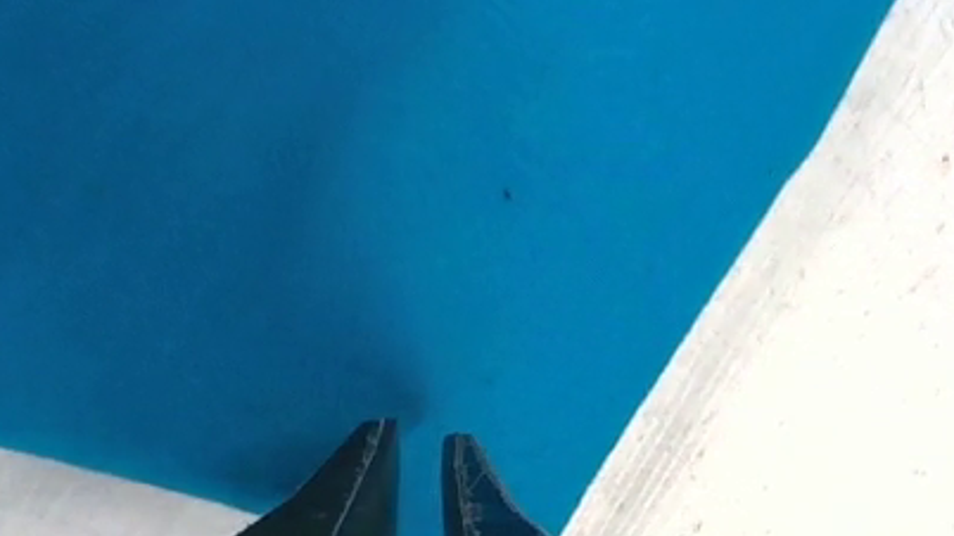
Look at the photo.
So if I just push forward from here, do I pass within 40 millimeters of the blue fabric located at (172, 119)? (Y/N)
N.
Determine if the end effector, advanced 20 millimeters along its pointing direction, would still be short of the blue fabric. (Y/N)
Y.
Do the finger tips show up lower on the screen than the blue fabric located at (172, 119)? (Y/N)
Y.
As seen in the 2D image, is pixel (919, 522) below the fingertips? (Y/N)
Y.
